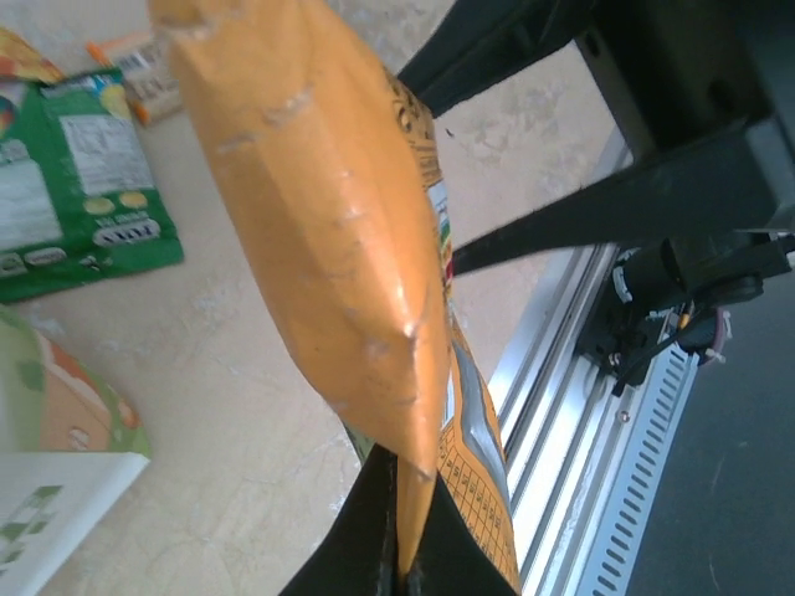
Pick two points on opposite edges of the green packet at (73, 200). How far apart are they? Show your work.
True span ≈ 15.1 cm
Endpoints: (47, 85), (92, 281)
Span in pixels = √((92 - 47)² + (281 - 85)²) = 201 px
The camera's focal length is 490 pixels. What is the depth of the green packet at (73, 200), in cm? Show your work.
Distance from the camera = focal length · true span / span in pixels = 490 · 15.1 / 201 = 36.8 cm
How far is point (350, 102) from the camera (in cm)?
6.1
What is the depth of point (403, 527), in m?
0.065
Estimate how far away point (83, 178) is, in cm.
34.7
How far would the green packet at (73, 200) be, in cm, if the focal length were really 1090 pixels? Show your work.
Distance from the camera = focal length · true span / span in pixels = 1090 · 15.1 / 201 = 81.9 cm
